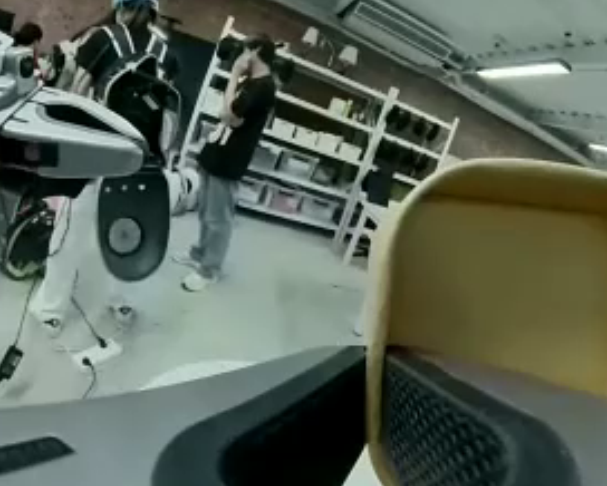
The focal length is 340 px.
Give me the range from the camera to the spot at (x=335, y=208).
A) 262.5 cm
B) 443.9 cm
B)
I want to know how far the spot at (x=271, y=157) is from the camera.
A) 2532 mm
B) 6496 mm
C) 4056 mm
C)
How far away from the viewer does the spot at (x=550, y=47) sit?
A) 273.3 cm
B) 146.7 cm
A)
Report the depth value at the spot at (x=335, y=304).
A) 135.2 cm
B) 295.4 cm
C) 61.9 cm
B)
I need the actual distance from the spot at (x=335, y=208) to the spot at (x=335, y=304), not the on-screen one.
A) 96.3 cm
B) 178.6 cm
B)
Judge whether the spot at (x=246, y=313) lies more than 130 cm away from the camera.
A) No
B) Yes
B)
